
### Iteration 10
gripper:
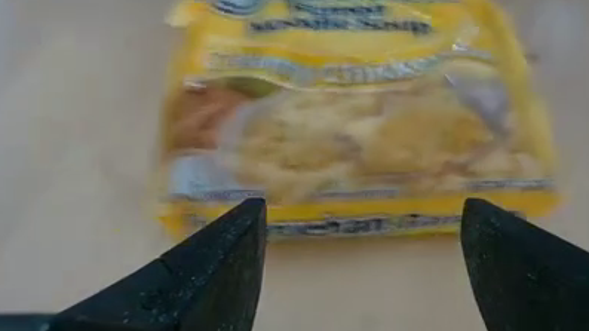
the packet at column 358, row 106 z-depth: 16.0 centimeters.

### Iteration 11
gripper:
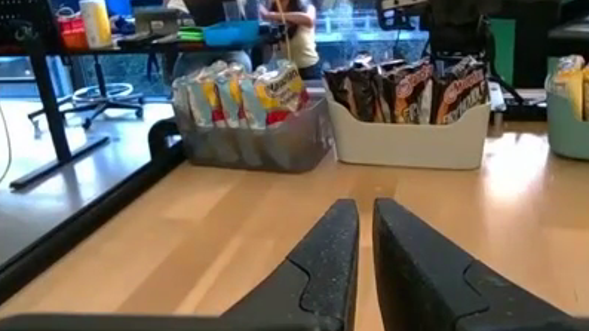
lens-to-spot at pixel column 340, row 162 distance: 61.7 centimeters.
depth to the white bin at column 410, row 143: 57.4 centimeters.

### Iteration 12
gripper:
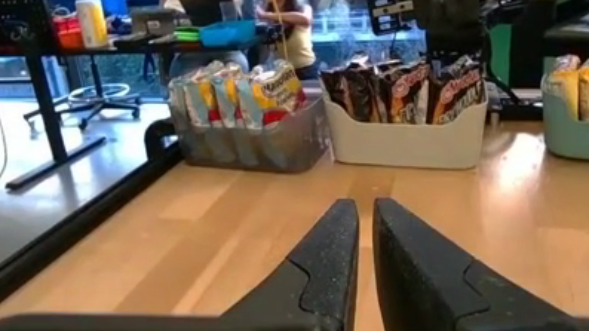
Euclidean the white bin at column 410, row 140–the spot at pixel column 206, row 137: 25.5 centimeters.
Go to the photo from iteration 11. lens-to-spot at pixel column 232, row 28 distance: 204.3 centimeters.
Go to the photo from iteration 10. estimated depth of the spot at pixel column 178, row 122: 16.1 centimeters.
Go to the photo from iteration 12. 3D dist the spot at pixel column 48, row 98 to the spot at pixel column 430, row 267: 308.2 centimeters.
